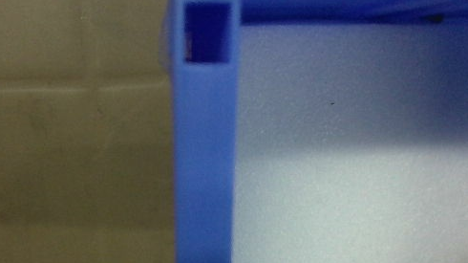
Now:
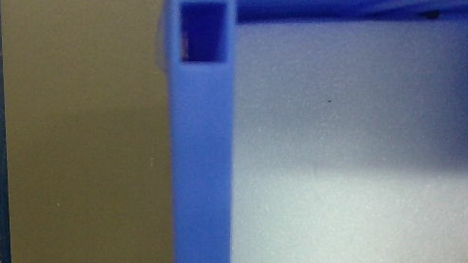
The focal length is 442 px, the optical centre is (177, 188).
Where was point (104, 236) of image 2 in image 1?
out of view
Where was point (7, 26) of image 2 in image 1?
out of view
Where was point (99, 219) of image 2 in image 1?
out of view
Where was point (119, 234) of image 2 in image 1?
out of view
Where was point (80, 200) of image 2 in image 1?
out of view
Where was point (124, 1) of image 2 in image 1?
out of view
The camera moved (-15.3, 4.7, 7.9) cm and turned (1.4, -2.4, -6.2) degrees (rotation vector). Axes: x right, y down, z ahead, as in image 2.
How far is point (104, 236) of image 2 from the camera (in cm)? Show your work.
Same point in image 1: out of view, so can't triangulate
Depth by eye ≈ 34.2 cm
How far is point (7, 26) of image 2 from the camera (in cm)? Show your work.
Same point in image 1: out of view, so can't triangulate
Depth by eye ≈ 30.7 cm
